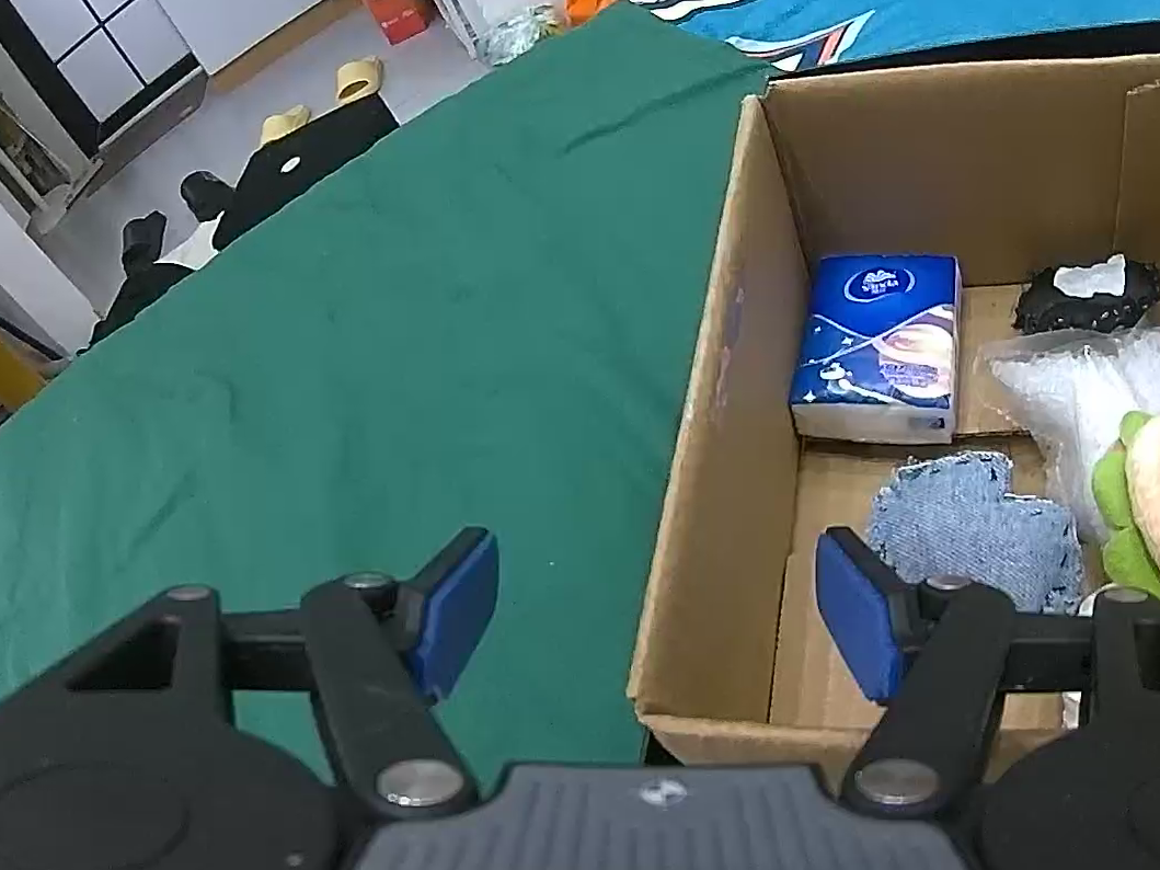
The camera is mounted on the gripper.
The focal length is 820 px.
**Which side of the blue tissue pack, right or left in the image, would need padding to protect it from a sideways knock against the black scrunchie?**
Right.

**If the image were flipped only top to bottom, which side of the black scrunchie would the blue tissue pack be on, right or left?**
Left.

